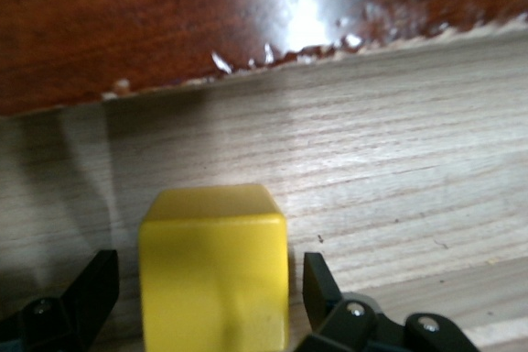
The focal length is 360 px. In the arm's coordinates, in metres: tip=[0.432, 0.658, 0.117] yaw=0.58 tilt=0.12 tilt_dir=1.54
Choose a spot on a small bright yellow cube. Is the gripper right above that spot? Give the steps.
Small bright yellow cube: pixel (213, 253)
Going straight down, the gripper lands at: (214, 264)
Error right in the image ≈ 0.000 m
Error up in the image ≈ 0.022 m
Image right, in the arm's axes = (cos(yaw), sin(yaw)) = (cos(0.58), sin(0.58)) = (0.836, 0.548)
Image up, in the arm's axes = (-sin(yaw), cos(yaw)) = (-0.548, 0.836)
Move = error right * image right + error up * image up = 0.000 * (0.836, 0.548) + 0.022 * (-0.548, 0.836) = (-0.012, 0.018) m
Target = tip + move = (0.432, 0.658) + (-0.012, 0.018) = (0.420, 0.676) m
Distance to move = sqrt((-0.012)^2 + 0.018^2) = 0.022 m
Lined up (within 0.02 m)? 0.022 >= 0.02, so no
